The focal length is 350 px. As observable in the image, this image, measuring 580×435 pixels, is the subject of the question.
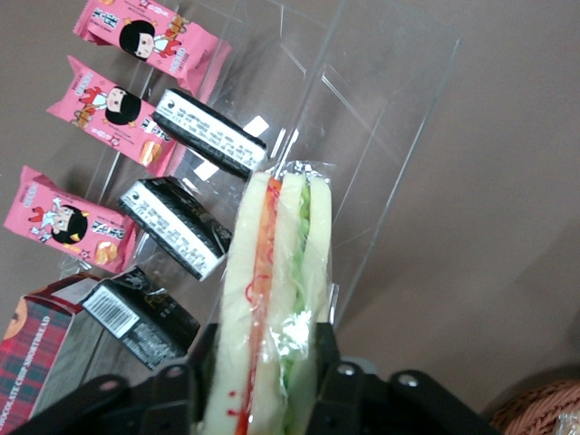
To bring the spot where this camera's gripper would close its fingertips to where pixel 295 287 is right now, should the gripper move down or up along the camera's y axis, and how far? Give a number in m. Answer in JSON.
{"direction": "up", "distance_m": 0.024}

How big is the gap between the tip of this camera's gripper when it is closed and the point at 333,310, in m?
0.224

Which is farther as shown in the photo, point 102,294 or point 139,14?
point 139,14

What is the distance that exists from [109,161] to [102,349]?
186mm

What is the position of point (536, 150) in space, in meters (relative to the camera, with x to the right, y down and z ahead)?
(0.256, -0.071, 0.366)

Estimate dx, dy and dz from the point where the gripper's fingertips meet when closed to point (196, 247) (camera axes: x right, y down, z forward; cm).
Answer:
(-5.3, -3.4, 7.0)

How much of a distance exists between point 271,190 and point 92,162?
270 mm

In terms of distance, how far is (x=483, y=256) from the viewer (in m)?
0.371

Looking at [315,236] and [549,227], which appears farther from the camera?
[549,227]

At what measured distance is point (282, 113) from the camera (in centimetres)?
35.9

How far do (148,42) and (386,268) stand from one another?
0.309 metres

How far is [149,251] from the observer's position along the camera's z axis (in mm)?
332

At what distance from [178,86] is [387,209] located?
0.249 m

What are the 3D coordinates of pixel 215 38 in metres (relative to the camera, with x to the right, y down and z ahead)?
(-0.068, -0.155, 0.299)

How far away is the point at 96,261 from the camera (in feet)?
0.987

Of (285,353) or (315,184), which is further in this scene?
(315,184)

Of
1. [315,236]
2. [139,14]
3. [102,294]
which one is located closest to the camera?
[315,236]

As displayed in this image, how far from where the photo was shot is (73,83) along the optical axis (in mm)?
290

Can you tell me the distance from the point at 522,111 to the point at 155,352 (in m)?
0.410

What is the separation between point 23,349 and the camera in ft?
0.839

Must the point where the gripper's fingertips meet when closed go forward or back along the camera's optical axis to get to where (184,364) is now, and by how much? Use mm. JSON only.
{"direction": "back", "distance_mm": 43}

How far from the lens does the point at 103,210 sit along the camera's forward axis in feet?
0.979

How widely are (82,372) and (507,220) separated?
1.447 feet

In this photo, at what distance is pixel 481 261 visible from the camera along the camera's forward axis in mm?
371

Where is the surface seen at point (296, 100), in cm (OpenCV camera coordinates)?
(0.3, -12.1, 35.9)

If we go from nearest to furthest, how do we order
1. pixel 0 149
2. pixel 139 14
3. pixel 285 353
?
pixel 285 353
pixel 139 14
pixel 0 149

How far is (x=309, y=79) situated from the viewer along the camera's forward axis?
0.358 m
